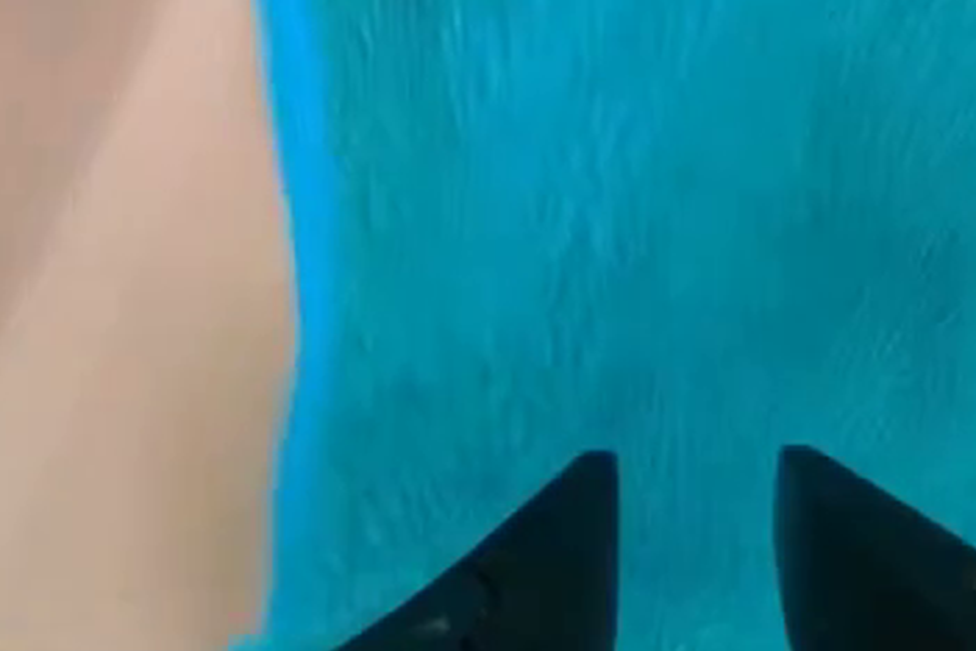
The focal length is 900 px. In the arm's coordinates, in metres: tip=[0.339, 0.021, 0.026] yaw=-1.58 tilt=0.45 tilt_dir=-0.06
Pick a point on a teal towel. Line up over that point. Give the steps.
Teal towel: at (752, 101)
Where the gripper would land: (674, 484)
Error right in the picture: about 0.012 m
Error up in the picture: about 0.060 m
Picture right, in the arm's axes = (cos(yaw), sin(yaw)) = (cos(-1.58), sin(-1.58)) = (-0.009, -1.000)
Picture up, in the arm's axes = (-sin(yaw), cos(yaw)) = (1.000, -0.009)
Move = error right * picture right + error up * picture up = 0.012 * (-0.009, -1.000) + 0.060 * (1.000, -0.009) = (0.060, -0.013) m
Goal = tip + move = (0.339, 0.021) + (0.060, -0.013) = (0.399, 0.008) m
Distance to move = sqrt(0.060^2 + (-0.013)^2) = 0.061 m
Already lined up (within 0.02 m)? 0.061 >= 0.02, so no
